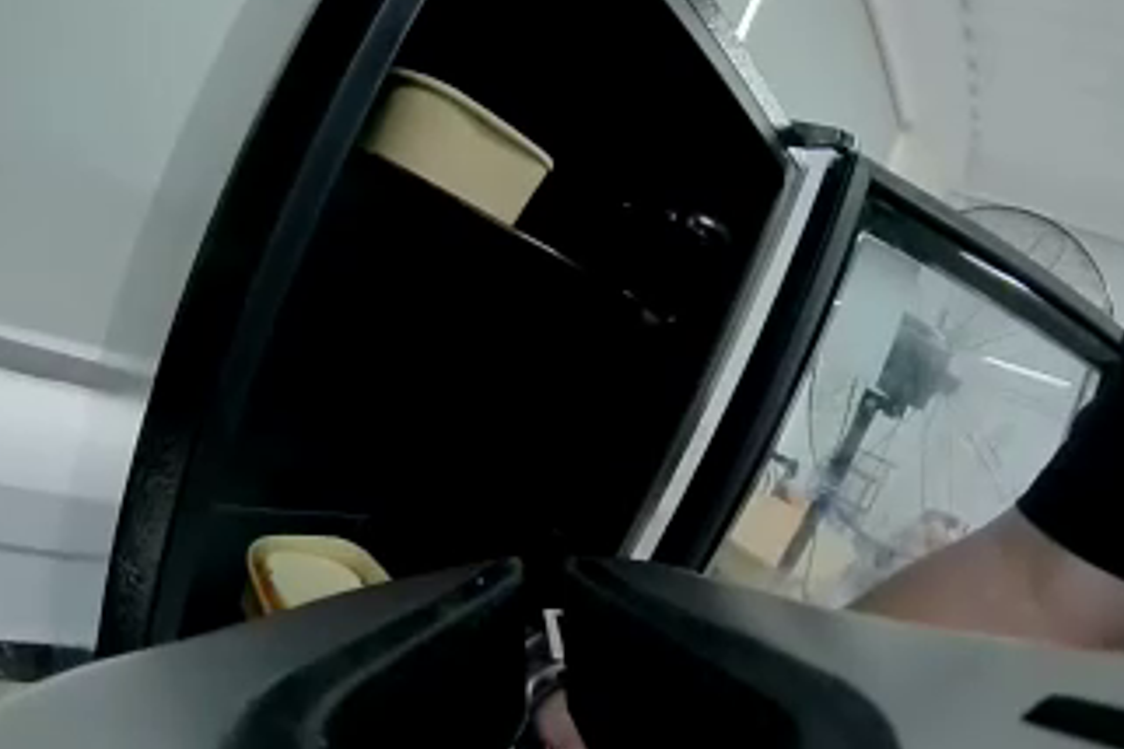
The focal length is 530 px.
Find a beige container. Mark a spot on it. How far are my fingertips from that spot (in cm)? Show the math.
Where the fingertips would meet: at (578, 543), depth ≈ 11.0 cm
Beige container: at (439, 134), depth ≈ 24.8 cm
Forward = object depth − fingertip depth = 24.8 − 11.0 = 13.8 cm
Right of the fingertips ≈ -5.8 cm
Down from the fingertips ≈ -13.4 cm
Distance = √(forward² + right² + down²) = √(13.8² + (-5.8)² + (-13.4)²) = 20.1 cm
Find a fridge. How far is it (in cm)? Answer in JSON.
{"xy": [737, 355], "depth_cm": 38.9}
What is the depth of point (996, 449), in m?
0.384
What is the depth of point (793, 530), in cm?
40.7
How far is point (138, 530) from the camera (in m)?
0.171
